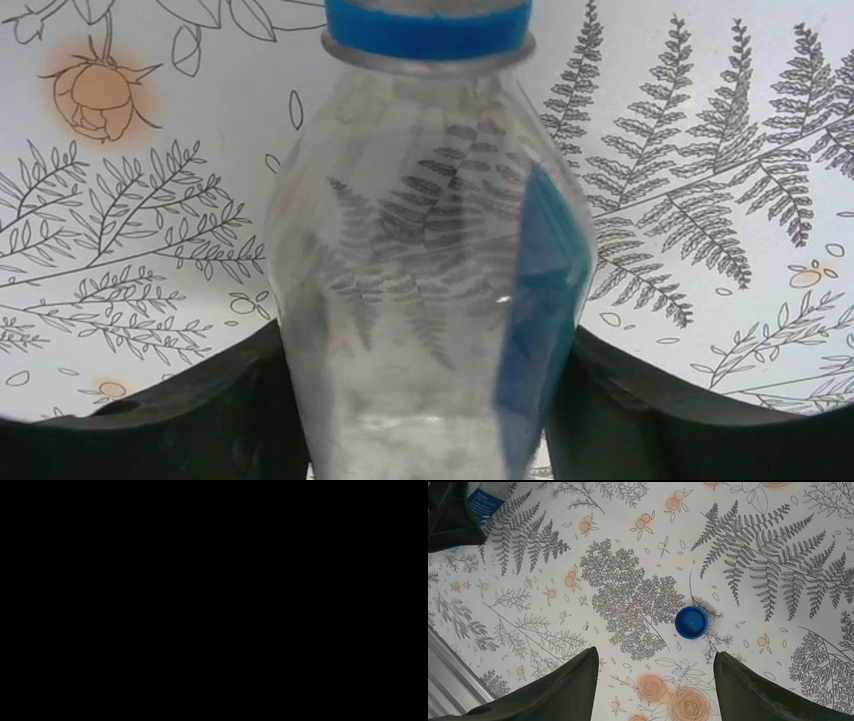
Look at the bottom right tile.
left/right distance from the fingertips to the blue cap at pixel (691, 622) 1.2 inches to the right
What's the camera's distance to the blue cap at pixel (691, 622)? 11.3 inches
